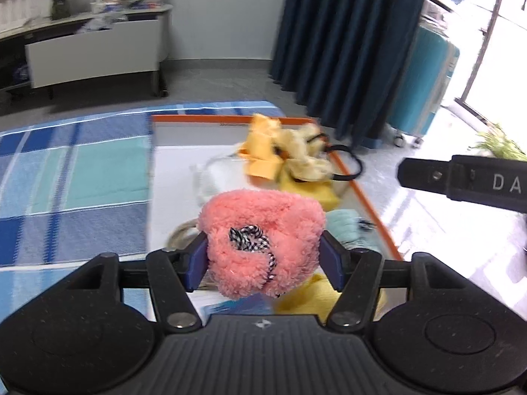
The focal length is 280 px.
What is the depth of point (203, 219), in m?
0.149
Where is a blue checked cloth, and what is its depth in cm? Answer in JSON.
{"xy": [57, 194], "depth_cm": 27.7}
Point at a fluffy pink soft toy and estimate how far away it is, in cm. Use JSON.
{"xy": [292, 220], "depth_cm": 14.8}
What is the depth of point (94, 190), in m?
0.294
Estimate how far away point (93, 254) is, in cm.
23.2
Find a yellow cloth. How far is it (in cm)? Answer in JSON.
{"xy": [314, 296], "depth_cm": 20.4}
